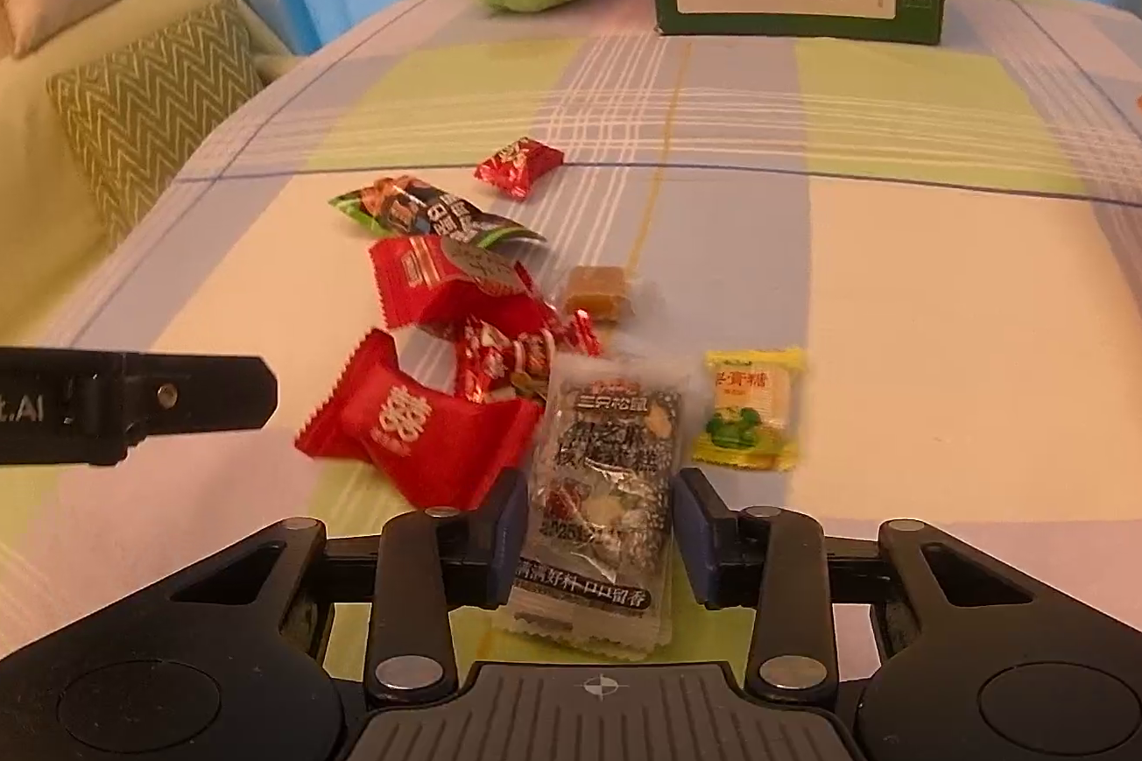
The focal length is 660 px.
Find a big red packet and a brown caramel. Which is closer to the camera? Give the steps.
Big red packet: at (419, 421), depth ≈ 18.6 cm
Brown caramel: at (596, 291), depth ≈ 23.6 cm
Depths: 18.6 < 23.6
Closer: big red packet
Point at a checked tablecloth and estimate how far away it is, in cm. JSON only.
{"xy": [907, 264], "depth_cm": 24.1}
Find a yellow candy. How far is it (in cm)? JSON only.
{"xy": [748, 409], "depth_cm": 19.5}
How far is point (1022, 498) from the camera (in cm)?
16.4
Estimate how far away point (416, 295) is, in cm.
20.8
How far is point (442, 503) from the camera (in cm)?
18.4
